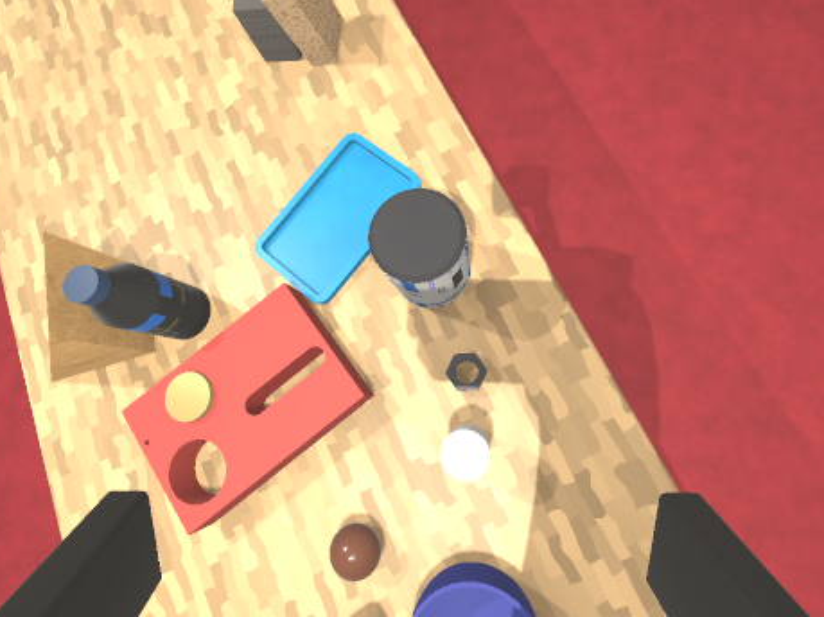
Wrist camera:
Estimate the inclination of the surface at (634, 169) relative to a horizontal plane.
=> Approx. 0 degrees
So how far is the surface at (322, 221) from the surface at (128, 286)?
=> Approx. 183 mm
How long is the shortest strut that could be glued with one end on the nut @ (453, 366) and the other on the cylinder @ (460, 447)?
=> Approx. 29 mm
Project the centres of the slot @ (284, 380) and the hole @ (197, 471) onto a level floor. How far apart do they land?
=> Approx. 108 mm
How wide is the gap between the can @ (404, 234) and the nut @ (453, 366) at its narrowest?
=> Approx. 47 mm
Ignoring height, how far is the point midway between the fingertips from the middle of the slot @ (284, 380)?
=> Approx. 162 mm
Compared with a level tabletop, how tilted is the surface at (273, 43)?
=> Approx. 90 degrees
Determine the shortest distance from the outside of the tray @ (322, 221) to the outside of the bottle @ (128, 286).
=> Approx. 69 mm
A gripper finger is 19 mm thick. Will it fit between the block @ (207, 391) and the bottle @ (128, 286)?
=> Yes
